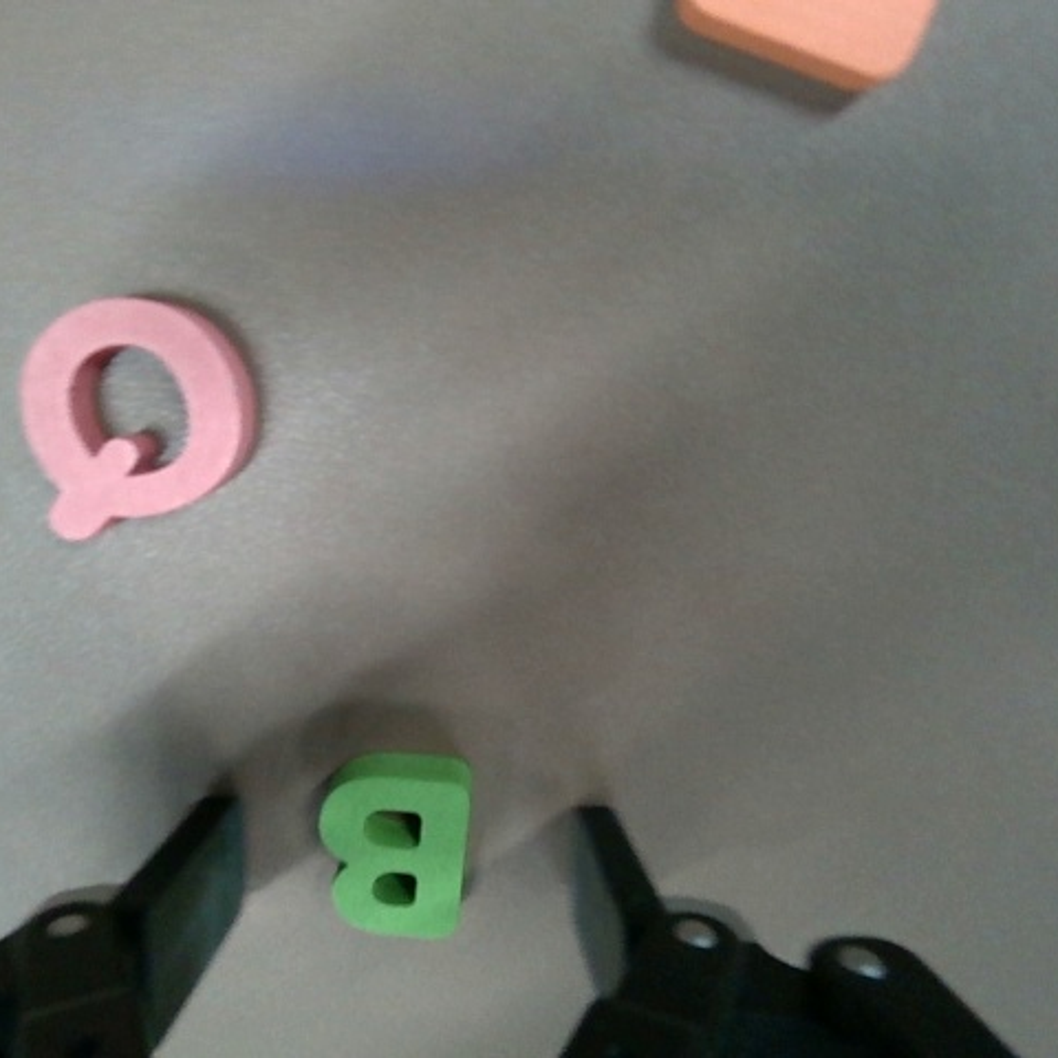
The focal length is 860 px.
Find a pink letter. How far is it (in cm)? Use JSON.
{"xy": [109, 479], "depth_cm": 12.7}
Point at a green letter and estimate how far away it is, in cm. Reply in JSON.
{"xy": [393, 821], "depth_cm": 14.8}
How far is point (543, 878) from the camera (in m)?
0.15
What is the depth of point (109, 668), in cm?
14.3
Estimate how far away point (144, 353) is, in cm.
12.9
